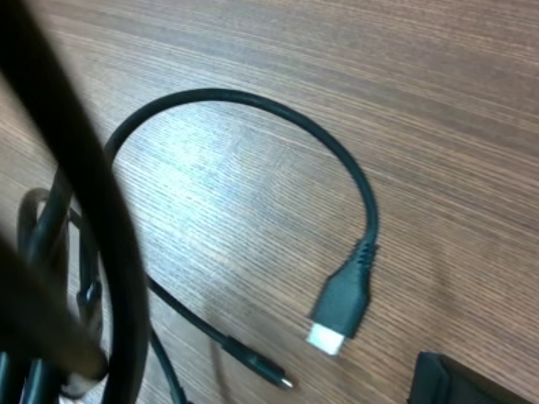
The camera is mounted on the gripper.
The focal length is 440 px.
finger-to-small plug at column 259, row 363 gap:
18.1 cm.
